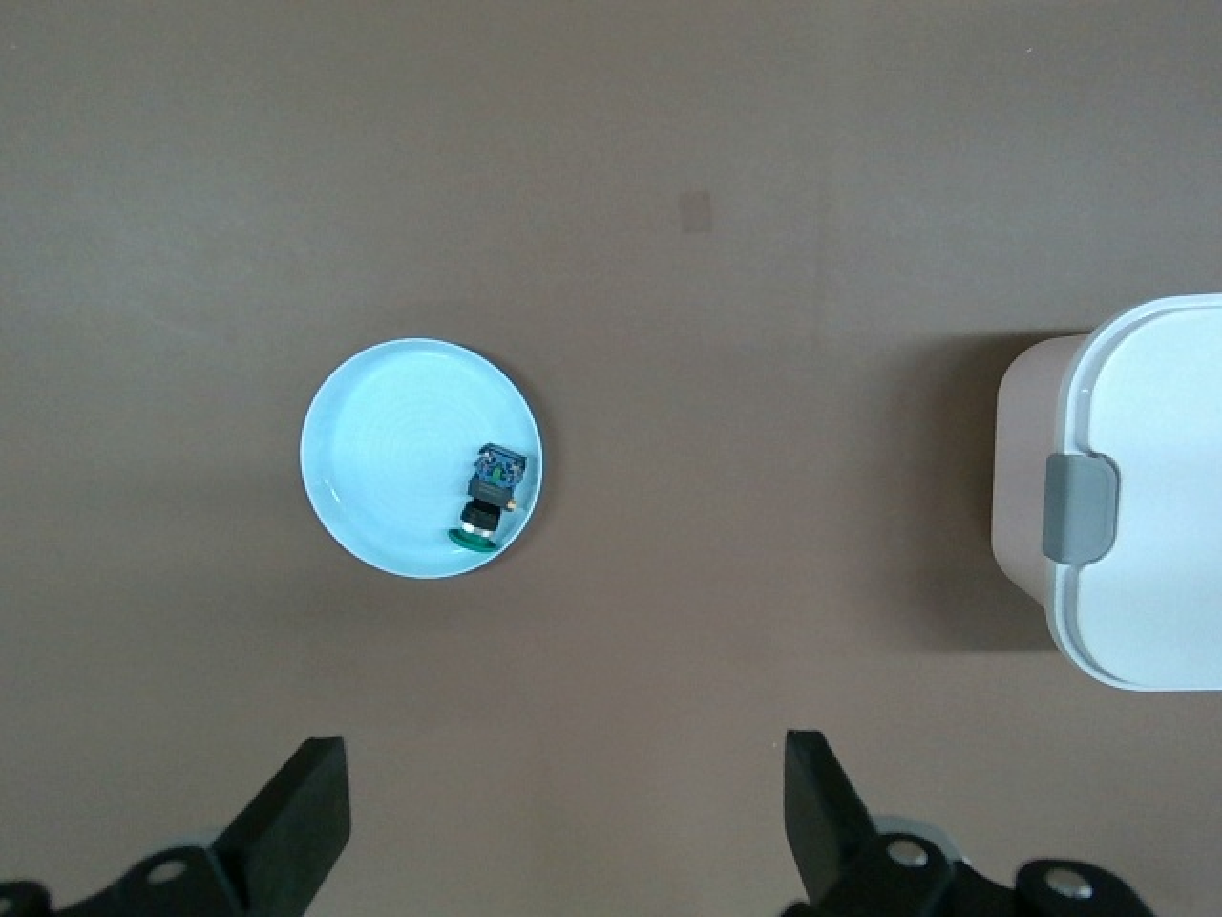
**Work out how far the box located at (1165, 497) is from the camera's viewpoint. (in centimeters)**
That's 42.0 centimeters.

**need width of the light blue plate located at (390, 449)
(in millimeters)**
About 185 millimeters, judging by the image.

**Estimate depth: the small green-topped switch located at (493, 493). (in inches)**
The depth is 21.7 inches.

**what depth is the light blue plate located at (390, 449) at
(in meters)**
About 0.573 meters.

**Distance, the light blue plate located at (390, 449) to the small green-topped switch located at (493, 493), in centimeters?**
They're about 9.3 centimeters apart.

